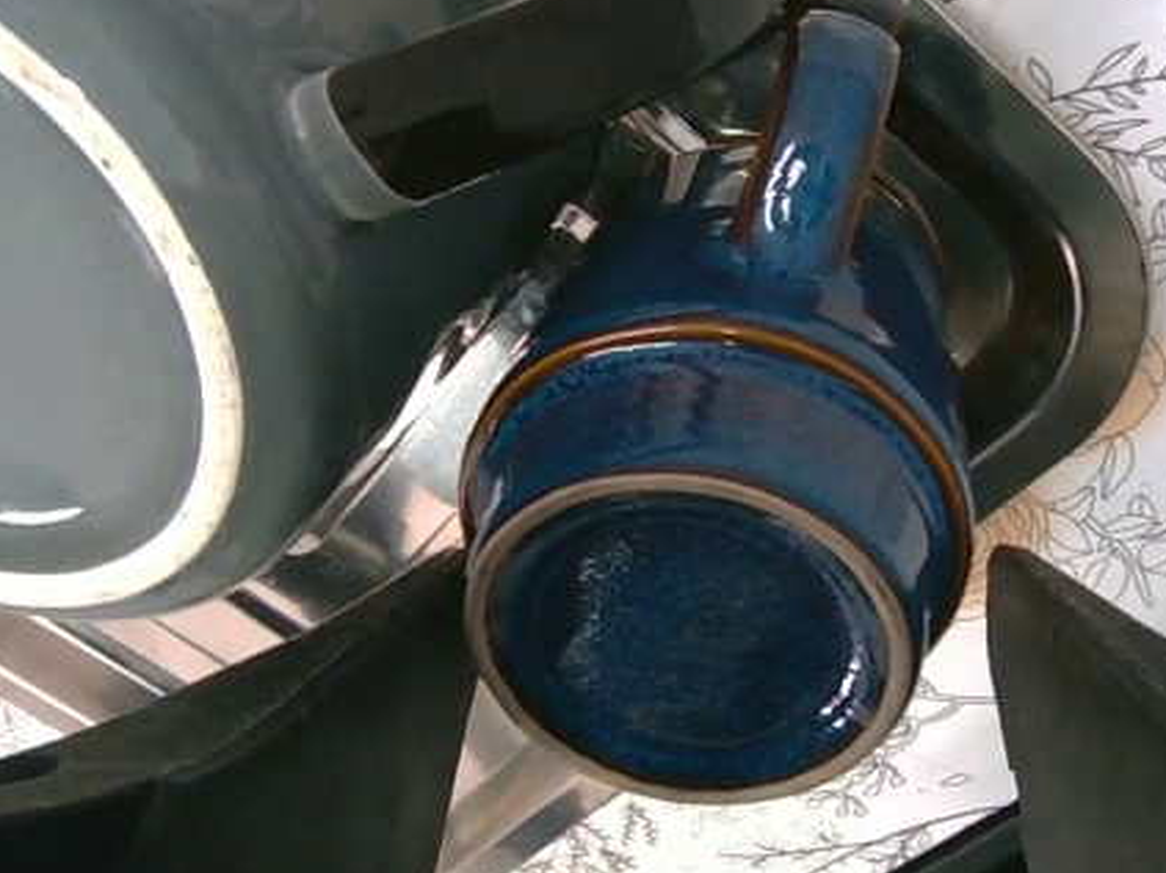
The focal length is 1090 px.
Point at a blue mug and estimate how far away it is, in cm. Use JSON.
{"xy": [717, 487], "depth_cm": 10.4}
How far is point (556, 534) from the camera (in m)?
0.11
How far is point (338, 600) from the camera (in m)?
0.24
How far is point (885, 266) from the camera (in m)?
0.14
